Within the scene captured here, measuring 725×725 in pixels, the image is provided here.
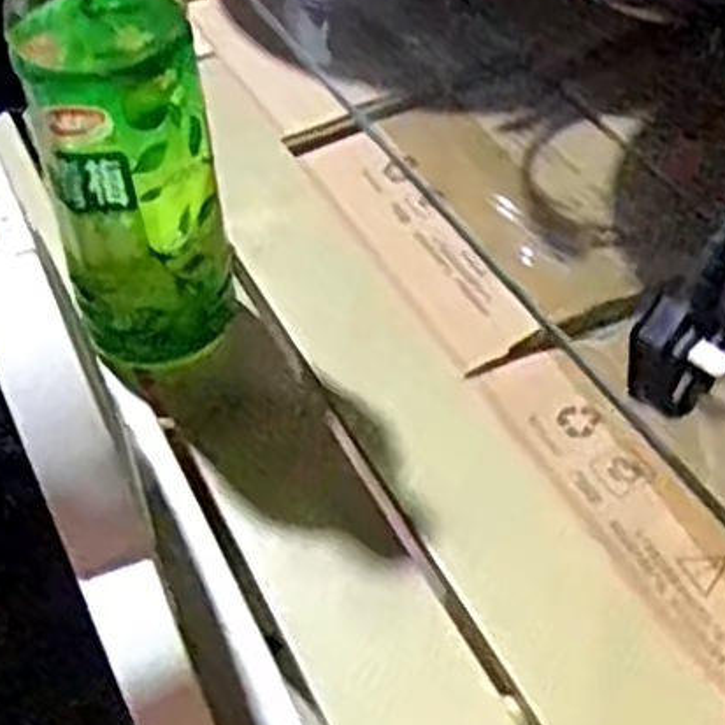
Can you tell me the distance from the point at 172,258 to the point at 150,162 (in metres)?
0.045

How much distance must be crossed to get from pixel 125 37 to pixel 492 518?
0.232 m

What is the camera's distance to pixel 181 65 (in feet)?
1.340

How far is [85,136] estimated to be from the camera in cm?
41.1

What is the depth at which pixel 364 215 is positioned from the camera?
640 mm

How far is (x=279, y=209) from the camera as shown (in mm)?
559

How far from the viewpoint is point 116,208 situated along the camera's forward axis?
43.3cm

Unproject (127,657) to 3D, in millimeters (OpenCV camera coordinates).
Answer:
(-64, 80, 315)

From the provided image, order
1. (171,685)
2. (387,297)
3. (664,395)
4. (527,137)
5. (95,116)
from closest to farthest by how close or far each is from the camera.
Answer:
(171,685) < (664,395) < (95,116) < (387,297) < (527,137)

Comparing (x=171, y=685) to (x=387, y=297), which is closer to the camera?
(x=171, y=685)

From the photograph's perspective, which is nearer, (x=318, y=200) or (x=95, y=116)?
(x=95, y=116)

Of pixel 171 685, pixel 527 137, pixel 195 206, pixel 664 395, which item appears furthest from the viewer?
pixel 527 137

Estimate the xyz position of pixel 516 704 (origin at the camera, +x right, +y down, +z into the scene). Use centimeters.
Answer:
(5.1, 11.4, 38.2)

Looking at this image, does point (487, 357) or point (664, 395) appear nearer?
point (664, 395)

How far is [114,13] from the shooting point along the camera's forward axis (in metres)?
0.438

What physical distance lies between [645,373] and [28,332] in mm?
184

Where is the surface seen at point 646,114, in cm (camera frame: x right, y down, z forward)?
(16.8, -14.6, 69.7)

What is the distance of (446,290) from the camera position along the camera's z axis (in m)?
0.609

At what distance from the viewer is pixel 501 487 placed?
486 millimetres

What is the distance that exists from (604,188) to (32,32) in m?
0.357

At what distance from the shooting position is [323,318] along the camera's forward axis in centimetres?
51.3

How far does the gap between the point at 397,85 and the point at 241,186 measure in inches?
8.76

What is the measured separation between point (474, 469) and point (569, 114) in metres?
0.305
